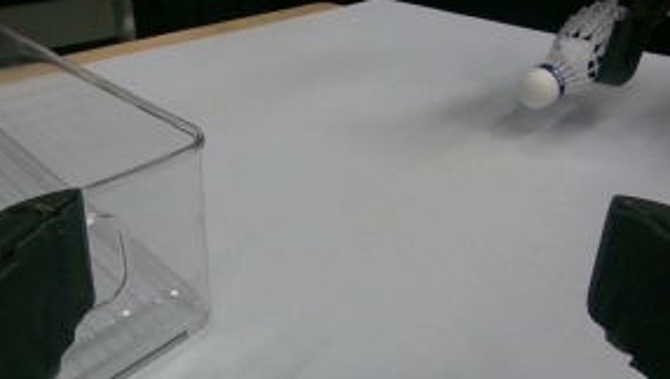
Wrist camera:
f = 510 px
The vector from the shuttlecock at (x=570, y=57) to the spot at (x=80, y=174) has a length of 304 mm.
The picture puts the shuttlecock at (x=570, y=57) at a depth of 342 mm.
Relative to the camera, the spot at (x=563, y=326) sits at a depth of 212 mm.
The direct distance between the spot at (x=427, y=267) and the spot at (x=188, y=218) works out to 119 mm.
